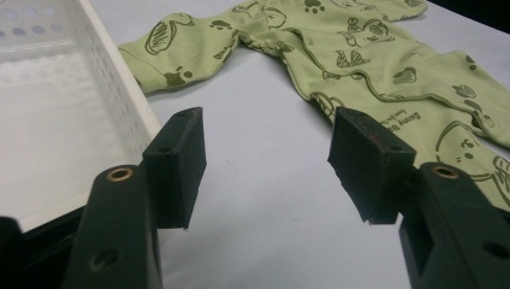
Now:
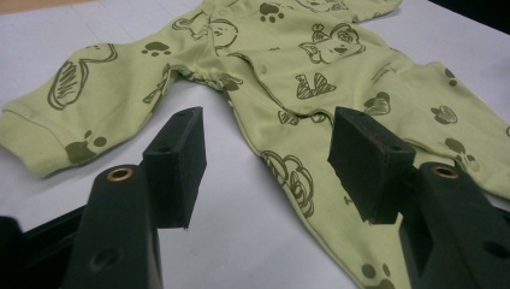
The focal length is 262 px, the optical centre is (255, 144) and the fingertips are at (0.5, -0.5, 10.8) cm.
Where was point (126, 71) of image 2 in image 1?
[200, 35]
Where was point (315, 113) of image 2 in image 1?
[354, 73]
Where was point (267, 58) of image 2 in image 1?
[313, 34]
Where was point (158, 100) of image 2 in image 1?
[227, 55]
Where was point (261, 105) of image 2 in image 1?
[309, 65]
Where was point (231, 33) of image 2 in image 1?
[281, 18]
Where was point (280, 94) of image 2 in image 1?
[323, 61]
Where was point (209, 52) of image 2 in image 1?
[265, 29]
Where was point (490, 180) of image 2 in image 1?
[503, 134]
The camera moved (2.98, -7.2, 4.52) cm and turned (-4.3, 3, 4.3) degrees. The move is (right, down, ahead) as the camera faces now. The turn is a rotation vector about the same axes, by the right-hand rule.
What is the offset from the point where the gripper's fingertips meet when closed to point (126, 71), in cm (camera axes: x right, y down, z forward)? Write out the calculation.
Same point in image 1: (200, 35)
Lens distortion: small
Corrected for the turn = (200, 35) rotated by (4.3, -3, -4.3) degrees = (174, 15)
Parallax in y = 15 - 71 = -56 px
Pixels from centre = 15 - 144 = -129 px
Depth = (focal length * move down - pixels from centre * move ahead) / parallax = (262 * (-7.2) - (-129) * 4.52) / (-56) = (-1886.4 - (-583.08)) / (-56) = -1303.32 / (-56) = 23.3 cm
Right of the camera = (x - centre x) * depth / focal length = (126 - 255) * 23.3 / 262 = -11.5 cm
Down from the camera = (y - centre y) * depth / focal length = (71 - 144) * 23.3 / 262 = -6.5 cm
From the fingertips = (right, down, depth) - fingertips = (-11.5, -6.5, 23.3) - (0.5, -0.5, 10.8) = (-12.0, -6.0, 12.5) cm
If I closed now, would that point be between the fingertips? no
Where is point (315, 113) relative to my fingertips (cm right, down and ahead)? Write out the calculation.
Same point in image 1: (354, 73)
Lens distortion: small
Corrected for the turn = (354, 73) rotated by (4.3, -3, -4.3) degrees = (334, 46)
Parallax in y = 46 - 113 = -67 px
Pixels from centre = 46 - 144 = -98 px
Depth = (focal length * move down - pixels from centre * move ahead) / parallax = (262 * (-7.2) - (-98) * 4.52) / (-67) = (-1886.4 - (-442.96)) / (-67) = -1443.44 / (-67) = 21.5 cm
Right of the camera = (x - centre x) * depth / focal length = (315 - 255) * 21.5 / 262 = 4.9 cm
Down from the camera = (y - centre y) * depth / focal length = (113 - 144) * 21.5 / 262 = -2.5 cm
From the fingertips = (right, down, depth) - fingertips = (4.9, -2.5, 21.5) - (0.5, -0.5, 10.8) = (4.4, -2.0, 10.7) cm
If I closed now, would that point be between the fingertips? no
